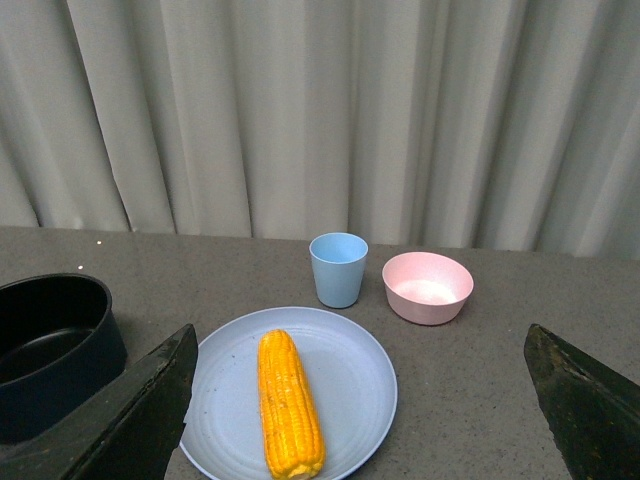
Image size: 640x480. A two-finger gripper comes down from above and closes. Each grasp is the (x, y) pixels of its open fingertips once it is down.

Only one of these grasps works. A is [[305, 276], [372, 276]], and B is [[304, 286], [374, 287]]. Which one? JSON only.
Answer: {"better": "A", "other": "slips"}

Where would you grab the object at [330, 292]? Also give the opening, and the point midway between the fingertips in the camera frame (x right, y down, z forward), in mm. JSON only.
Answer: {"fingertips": [[304, 277], [373, 276]], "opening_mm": 89, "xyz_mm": [24, 42, 521]}

